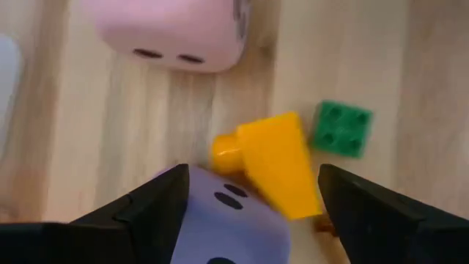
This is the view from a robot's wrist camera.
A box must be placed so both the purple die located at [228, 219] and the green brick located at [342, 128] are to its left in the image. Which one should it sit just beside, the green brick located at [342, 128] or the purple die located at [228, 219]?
The green brick.
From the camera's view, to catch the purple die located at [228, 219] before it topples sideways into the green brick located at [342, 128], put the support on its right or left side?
Right.
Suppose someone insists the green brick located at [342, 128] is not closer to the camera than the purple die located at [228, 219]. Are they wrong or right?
Right.
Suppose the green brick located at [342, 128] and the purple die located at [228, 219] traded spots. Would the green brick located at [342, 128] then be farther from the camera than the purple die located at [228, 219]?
No.
